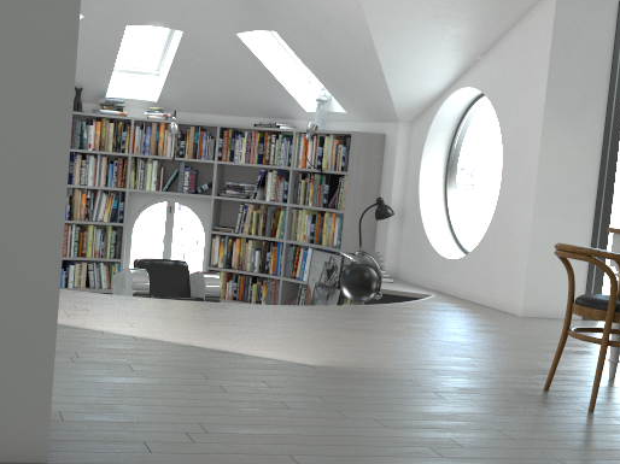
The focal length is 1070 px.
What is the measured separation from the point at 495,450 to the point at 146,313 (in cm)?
301

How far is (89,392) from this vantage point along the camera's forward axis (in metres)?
4.28

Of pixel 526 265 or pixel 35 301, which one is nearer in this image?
pixel 35 301

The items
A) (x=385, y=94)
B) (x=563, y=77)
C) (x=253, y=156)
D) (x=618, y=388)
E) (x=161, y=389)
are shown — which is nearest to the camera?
(x=161, y=389)

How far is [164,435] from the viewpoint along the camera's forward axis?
147 inches

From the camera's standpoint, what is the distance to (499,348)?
6539 mm

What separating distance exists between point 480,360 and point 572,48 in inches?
123

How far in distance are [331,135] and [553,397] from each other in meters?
5.90

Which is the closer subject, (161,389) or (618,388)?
(161,389)

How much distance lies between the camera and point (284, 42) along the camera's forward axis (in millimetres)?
10892

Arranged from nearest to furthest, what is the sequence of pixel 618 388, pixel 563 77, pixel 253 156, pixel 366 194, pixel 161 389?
pixel 161 389
pixel 618 388
pixel 563 77
pixel 366 194
pixel 253 156

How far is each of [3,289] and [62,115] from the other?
561 millimetres

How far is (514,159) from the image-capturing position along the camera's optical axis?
849 centimetres

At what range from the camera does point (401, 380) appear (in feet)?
17.2

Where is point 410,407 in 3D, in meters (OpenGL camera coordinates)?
(0.43, -0.75, -4.63)

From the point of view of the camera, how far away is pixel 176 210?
3652 cm

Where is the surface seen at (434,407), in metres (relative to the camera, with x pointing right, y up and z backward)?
(0.53, -0.76, -4.68)

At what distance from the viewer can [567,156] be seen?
8.25 meters

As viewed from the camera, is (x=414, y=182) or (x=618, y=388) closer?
(x=618, y=388)

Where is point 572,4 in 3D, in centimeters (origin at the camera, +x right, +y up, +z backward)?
(191, 167, -814)

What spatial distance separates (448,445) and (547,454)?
362 mm

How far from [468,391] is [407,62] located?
4.50 meters

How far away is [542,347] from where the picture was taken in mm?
6762
